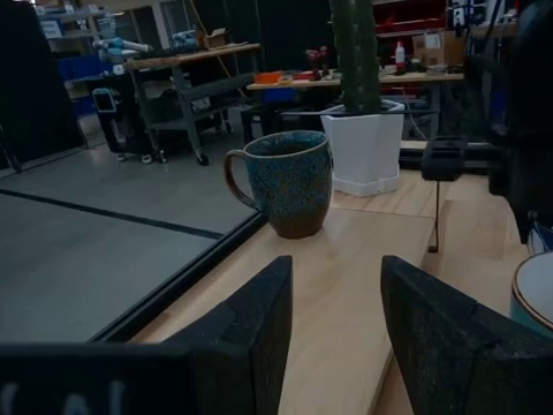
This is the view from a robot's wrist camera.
depth reading for the surface at (70, 238): 9 ft
depth of the surface at (0, 263): 8 ft
camera range to the surface at (5, 250): 9 ft
lens-to-surface at (27, 273) distance: 8 ft
more remote of the surface at (205, 54) and the surface at (533, 287): the surface at (205, 54)
the surface at (116, 87) z-depth: 13 ft
